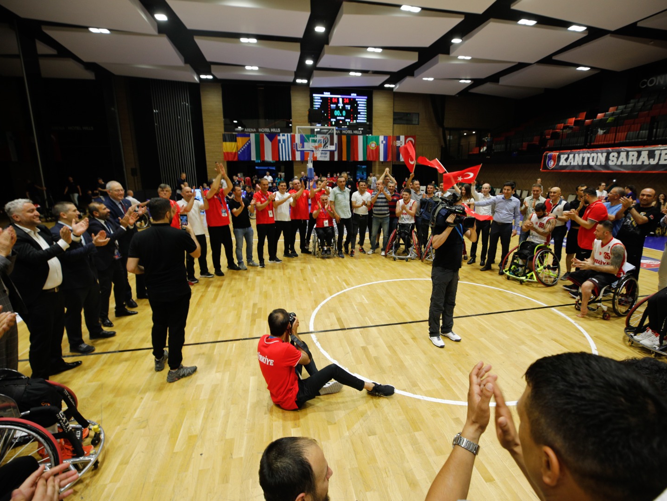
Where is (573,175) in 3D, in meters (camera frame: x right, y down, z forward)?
(9.45, -2.94, 12.87)

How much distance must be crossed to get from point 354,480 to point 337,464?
0.55 feet

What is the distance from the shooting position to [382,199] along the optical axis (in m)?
7.74

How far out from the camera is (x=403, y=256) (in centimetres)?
778

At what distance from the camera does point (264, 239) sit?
713 cm

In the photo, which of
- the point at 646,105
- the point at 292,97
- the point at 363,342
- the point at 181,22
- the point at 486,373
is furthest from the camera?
the point at 292,97

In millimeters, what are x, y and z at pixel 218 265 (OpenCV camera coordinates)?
(-2210, 293, 6667)

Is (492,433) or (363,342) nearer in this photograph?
(492,433)

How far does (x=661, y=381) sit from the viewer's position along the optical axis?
55.2 inches

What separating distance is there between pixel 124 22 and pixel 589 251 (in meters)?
10.6

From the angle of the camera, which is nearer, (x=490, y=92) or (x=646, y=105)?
(x=646, y=105)

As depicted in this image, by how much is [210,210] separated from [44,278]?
134 inches

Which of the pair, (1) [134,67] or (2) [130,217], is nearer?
(2) [130,217]

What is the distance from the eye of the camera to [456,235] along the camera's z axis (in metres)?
3.69

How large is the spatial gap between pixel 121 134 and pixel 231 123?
4322mm

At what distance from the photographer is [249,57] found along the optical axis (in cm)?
1111

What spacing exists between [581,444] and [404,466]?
200cm

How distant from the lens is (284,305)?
512 centimetres

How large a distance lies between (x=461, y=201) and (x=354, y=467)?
212 inches

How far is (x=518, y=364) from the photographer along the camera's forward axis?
341 cm

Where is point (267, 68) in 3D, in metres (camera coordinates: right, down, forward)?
(-2.49, -6.89, 13.01)

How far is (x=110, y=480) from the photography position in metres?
2.28

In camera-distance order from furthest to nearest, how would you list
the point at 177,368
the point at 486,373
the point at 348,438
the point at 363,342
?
the point at 363,342 → the point at 177,368 → the point at 348,438 → the point at 486,373
